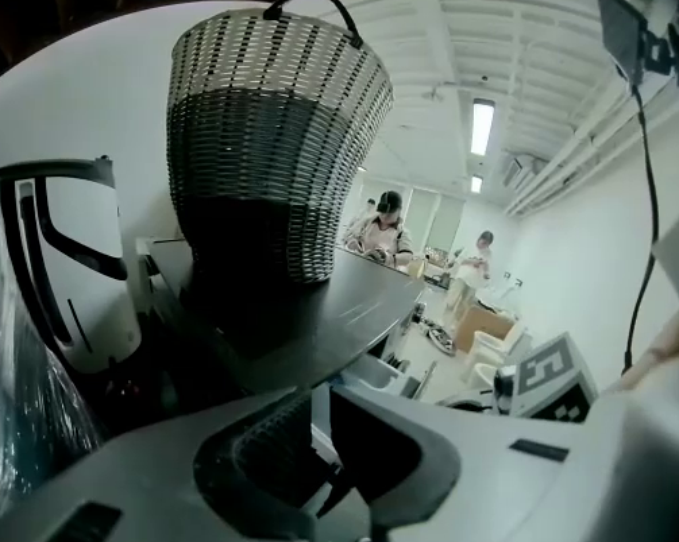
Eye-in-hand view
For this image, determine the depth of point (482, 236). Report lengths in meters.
Approximately 2.777 meters.
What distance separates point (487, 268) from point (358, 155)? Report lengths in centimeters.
Approximately 336.1 centimeters.
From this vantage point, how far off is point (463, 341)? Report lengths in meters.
Approximately 2.555 meters.
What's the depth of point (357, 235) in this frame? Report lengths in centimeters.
Approximately 171.5 centimeters.
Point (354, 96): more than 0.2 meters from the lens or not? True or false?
True.
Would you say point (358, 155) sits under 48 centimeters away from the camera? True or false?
True.
